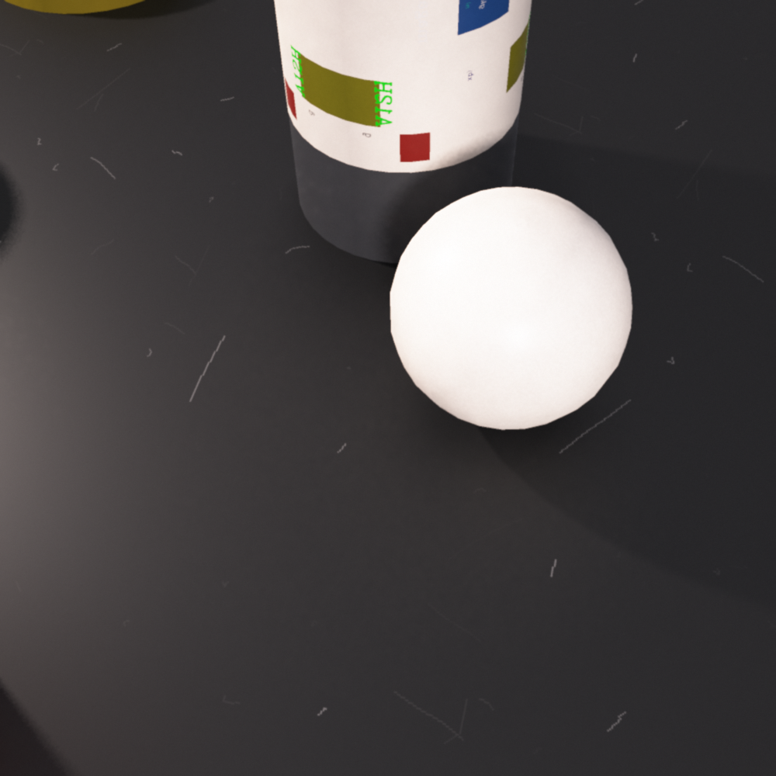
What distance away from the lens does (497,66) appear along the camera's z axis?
285 mm

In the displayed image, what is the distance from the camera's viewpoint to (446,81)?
0.278 metres

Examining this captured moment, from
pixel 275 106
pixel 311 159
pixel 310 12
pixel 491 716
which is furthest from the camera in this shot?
pixel 275 106

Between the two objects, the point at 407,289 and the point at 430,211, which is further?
the point at 430,211

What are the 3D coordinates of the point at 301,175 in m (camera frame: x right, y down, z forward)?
(-0.029, -0.071, 0.332)

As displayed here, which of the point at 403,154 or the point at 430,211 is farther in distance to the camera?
the point at 430,211

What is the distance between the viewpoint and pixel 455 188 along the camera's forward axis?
1.025 ft

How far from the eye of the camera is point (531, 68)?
0.396 metres

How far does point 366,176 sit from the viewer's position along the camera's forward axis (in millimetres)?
306

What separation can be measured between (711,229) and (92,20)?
0.268 m

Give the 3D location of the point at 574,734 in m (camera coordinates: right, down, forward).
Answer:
(0.045, 0.084, 0.242)

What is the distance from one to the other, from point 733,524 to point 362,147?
152mm

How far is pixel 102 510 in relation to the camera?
0.281 meters

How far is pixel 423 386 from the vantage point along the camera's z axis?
0.272m

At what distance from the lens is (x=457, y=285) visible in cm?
25.0

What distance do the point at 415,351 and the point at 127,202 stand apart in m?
0.147

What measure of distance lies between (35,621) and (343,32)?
17.6 centimetres
